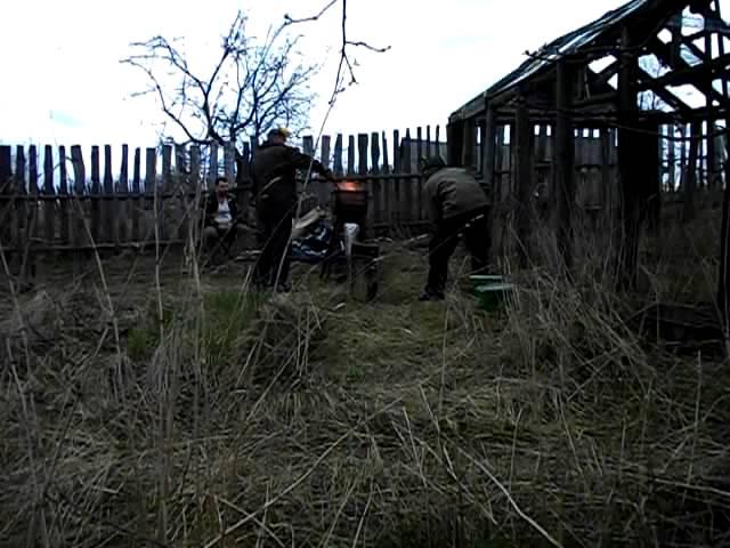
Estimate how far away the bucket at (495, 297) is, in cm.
584.4
